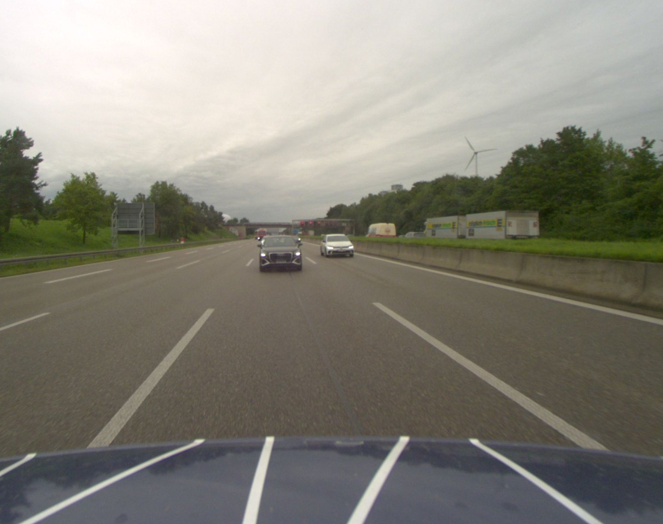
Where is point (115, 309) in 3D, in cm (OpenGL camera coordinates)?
(-515, -113, -875)

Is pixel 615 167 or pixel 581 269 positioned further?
pixel 615 167

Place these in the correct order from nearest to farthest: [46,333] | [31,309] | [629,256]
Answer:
[46,333]
[31,309]
[629,256]

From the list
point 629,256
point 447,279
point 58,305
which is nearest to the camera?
point 58,305

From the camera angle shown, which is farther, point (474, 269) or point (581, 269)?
point (474, 269)

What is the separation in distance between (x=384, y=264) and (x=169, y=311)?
12.7 metres

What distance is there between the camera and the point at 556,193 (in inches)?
2362

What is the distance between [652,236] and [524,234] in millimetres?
20161

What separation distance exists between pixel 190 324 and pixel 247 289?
4.48m

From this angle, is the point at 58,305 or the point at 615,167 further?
the point at 615,167

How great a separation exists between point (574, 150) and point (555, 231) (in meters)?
33.3

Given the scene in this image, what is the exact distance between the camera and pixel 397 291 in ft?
36.9

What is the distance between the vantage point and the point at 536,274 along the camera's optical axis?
437 inches

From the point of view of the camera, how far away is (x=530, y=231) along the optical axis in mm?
32261

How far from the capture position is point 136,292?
11554mm

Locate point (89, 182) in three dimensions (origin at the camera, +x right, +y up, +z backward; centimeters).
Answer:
(-3091, 1006, -4575)

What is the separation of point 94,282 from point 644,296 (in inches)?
626

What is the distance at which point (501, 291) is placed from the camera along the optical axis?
1107cm

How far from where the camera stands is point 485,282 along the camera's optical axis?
41.8ft

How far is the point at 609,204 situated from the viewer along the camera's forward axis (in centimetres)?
4973

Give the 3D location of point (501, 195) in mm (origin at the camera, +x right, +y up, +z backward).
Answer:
(25909, 10734, -67310)

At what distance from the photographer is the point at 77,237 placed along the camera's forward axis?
47.8m

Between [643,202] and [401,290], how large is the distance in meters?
49.9
